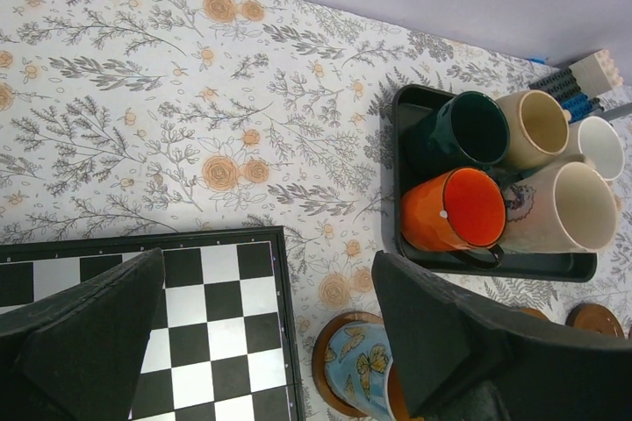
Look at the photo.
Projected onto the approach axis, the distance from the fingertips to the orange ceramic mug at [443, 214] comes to 16.8 cm.
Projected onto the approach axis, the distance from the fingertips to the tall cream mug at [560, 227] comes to 14.3 cm.
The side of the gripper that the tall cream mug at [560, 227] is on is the right.
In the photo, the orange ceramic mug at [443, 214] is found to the right of the gripper.
